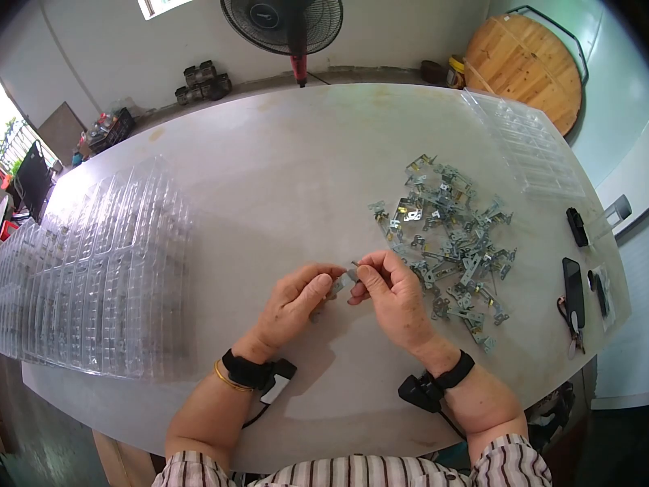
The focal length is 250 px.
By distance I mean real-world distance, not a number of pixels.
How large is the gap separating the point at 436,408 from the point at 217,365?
32.0cm

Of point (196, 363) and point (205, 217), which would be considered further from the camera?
point (205, 217)

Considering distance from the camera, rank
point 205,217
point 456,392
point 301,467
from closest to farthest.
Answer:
point 301,467, point 456,392, point 205,217

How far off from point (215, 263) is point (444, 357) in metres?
0.40

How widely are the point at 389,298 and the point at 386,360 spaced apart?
13.1cm

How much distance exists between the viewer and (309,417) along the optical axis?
0.31m

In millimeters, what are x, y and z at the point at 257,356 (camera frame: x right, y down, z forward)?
(-88, 148, 297)

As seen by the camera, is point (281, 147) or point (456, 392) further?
point (281, 147)

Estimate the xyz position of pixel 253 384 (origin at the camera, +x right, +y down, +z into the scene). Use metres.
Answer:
(-0.098, 0.195, 0.299)

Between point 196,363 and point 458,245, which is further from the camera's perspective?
point 458,245

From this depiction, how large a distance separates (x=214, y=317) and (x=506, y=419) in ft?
1.65

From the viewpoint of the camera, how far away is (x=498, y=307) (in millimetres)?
364

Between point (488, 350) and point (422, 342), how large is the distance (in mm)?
174

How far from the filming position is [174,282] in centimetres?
34.7

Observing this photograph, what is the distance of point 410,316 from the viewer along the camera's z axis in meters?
0.27

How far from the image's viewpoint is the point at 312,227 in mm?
444

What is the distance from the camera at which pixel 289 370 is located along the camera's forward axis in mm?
313

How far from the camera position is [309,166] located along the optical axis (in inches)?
20.11

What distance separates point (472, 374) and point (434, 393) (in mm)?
59

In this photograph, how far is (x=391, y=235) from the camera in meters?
0.43

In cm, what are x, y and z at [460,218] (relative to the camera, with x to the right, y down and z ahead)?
(26.8, -5.1, 44.1)

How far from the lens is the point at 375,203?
439 mm

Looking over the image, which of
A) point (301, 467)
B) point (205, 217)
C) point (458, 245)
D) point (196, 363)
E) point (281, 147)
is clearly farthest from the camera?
point (281, 147)
